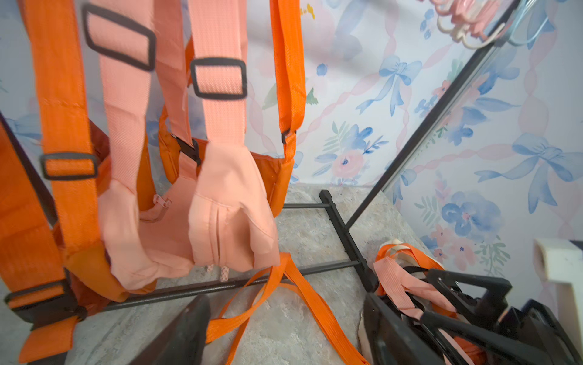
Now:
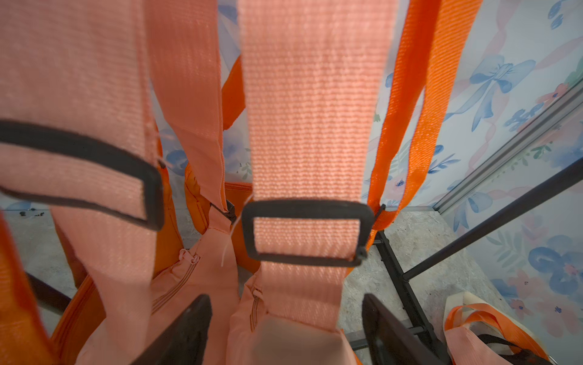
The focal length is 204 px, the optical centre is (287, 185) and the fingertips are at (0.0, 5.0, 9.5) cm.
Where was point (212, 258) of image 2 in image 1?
[181, 202]
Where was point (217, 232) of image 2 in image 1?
[185, 180]
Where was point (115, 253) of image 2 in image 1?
[126, 90]
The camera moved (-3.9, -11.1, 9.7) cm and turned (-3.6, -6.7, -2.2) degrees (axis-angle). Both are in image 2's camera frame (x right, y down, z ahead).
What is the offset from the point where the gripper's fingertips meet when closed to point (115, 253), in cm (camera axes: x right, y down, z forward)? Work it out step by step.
Match in image 1: (126, 90)
Lens distortion: small, but non-square pixels can throw off triangulation
Estimated depth ≈ 8.0 cm
Right of the camera ≈ -6.8 cm
Down from the camera ≈ 2.5 cm
Offset = (right, down, depth) - fingertips = (-6.8, 2.5, 8.0) - (0.0, 5.0, 9.5) = (-6.8, -2.5, -1.5) cm
Would closing now pinch that exact spot? no
